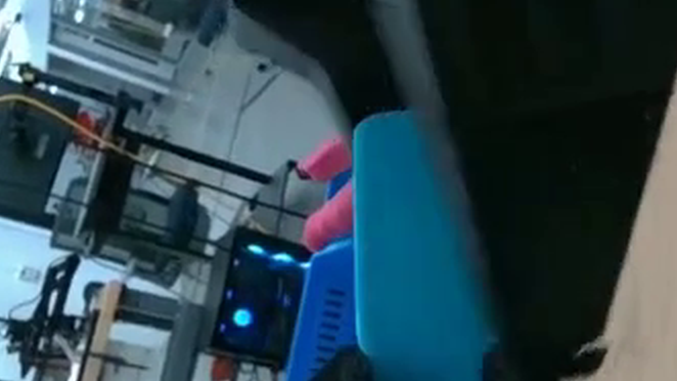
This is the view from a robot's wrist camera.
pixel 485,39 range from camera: 0.073 meters
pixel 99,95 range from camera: 3.097 meters
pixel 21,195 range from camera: 2.734 meters
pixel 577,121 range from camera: 0.077 meters
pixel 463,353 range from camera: 0.098 meters
